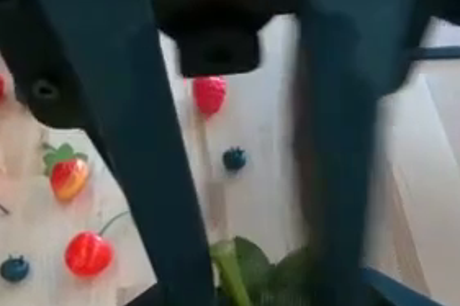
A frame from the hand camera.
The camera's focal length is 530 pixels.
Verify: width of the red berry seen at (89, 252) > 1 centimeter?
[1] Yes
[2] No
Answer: [1]
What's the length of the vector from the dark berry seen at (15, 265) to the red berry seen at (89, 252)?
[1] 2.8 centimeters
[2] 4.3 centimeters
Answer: [2]
